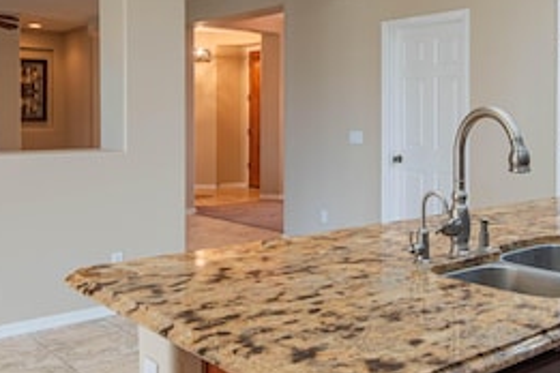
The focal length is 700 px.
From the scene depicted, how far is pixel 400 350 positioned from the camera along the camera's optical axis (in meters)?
1.12

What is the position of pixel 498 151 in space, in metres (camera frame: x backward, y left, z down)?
(-4.84, -1.56, -0.25)

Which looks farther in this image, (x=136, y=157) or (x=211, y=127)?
(x=211, y=127)

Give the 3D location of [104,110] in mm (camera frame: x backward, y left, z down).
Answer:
(-4710, 1122, -502)

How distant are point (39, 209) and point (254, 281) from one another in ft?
10.1

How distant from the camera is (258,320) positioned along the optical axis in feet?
4.27

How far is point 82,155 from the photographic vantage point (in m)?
4.48

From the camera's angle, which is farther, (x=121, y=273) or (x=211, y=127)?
(x=211, y=127)

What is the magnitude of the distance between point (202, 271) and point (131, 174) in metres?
3.02

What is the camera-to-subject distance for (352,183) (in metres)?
6.13

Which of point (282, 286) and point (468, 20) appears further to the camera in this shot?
point (468, 20)

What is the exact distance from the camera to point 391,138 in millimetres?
5718

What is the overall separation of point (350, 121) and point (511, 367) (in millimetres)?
4991

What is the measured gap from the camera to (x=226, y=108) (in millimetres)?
12044

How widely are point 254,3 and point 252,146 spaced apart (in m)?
5.32

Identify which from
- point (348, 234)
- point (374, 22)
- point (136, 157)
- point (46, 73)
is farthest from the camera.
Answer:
point (46, 73)

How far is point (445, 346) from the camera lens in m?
1.13

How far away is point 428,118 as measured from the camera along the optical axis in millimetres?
5400

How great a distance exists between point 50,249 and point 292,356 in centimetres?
360

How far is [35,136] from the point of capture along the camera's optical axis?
36.7ft

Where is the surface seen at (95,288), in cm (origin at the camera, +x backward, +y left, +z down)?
(-158, 39, 22)

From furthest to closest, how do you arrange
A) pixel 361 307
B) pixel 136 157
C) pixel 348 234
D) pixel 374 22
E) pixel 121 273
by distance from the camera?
pixel 374 22 → pixel 136 157 → pixel 348 234 → pixel 121 273 → pixel 361 307

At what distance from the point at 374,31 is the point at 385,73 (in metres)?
0.39
